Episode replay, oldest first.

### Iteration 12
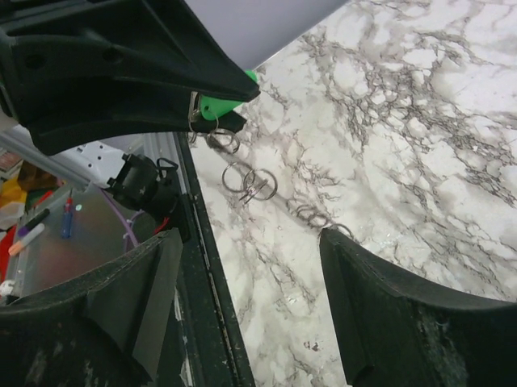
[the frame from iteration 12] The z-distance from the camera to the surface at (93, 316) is 7.4 centimeters.
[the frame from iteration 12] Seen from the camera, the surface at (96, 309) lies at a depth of 7.5 centimeters.

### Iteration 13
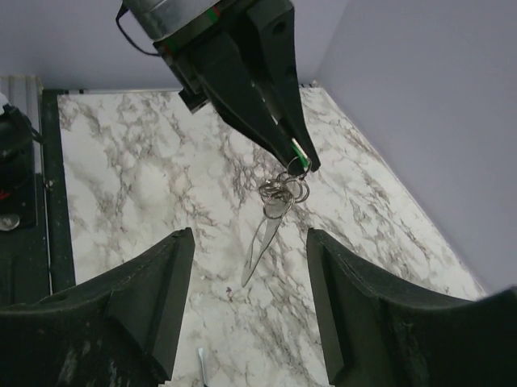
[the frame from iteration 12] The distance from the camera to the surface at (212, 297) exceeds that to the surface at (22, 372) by 44.6 centimeters.
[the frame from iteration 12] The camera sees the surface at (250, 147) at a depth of 61.9 centimeters.

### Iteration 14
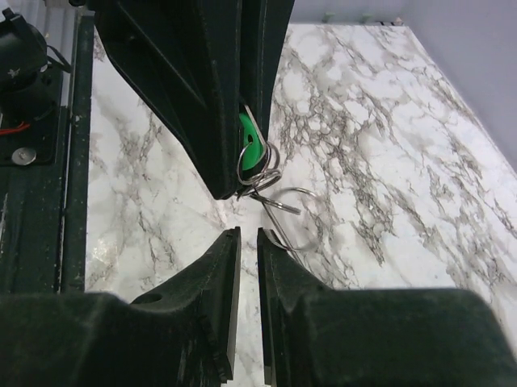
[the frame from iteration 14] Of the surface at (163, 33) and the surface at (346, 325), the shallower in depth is the surface at (346, 325).

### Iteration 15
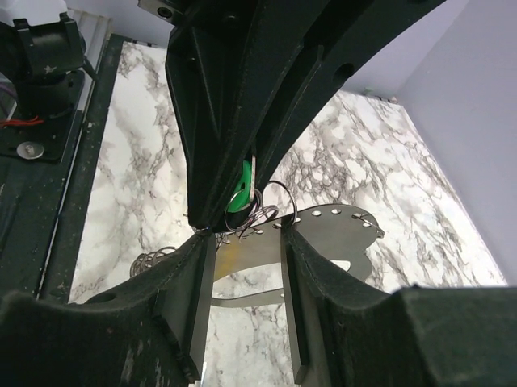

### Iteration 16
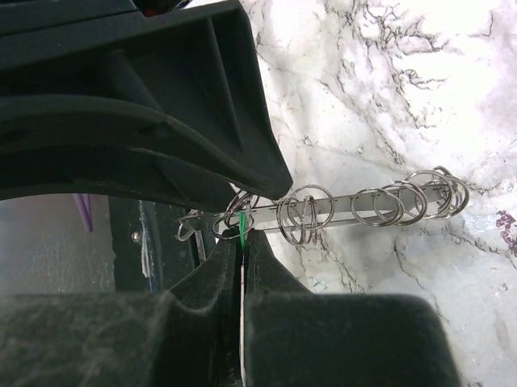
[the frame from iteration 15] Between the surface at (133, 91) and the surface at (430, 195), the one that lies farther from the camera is the surface at (430, 195).

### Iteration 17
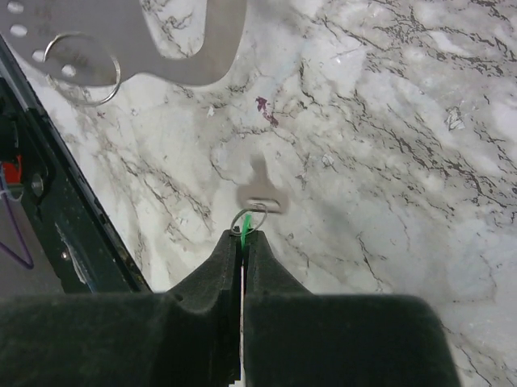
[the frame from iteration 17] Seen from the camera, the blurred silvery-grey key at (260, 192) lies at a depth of 22.4 centimeters.
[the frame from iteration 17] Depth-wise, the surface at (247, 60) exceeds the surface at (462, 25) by 7.0 centimeters.
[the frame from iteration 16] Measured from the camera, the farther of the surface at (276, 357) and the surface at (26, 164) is the surface at (26, 164).
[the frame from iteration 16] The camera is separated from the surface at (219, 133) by 11.4 centimeters.
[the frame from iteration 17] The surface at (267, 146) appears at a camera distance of 21.7 centimeters.
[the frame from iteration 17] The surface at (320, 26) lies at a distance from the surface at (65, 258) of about 39.4 centimeters.
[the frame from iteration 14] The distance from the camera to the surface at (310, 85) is 60.0 centimeters.
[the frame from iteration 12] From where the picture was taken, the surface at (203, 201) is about 61.3 centimeters away.
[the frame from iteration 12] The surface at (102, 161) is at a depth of 50.3 centimeters.
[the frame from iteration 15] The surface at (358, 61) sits 11.2 centimeters from the camera.
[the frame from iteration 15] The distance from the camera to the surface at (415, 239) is 56.7 centimeters.
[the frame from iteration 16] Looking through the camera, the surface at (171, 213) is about 33.8 centimeters away.
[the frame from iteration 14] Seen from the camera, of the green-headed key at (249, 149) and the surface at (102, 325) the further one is the green-headed key at (249, 149).
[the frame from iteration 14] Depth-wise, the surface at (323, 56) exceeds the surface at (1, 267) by 29.0 centimeters.
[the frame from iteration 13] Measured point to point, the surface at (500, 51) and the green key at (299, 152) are 57.0 centimeters apart.
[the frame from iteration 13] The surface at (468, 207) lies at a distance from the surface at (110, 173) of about 71.6 centimeters.
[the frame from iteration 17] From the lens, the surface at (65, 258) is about 39.5 centimeters away.
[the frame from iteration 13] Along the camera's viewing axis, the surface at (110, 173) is 58.3 centimeters out.
